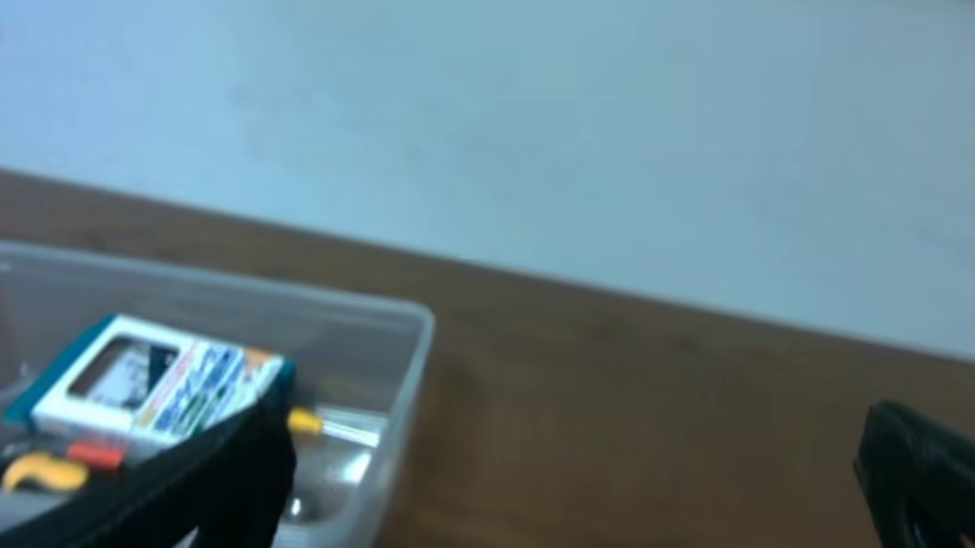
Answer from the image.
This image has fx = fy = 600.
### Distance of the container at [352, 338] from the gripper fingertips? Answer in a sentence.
From the fingertips, the distance to the container comes to 349 mm.

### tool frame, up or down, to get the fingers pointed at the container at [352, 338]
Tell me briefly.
Go down.

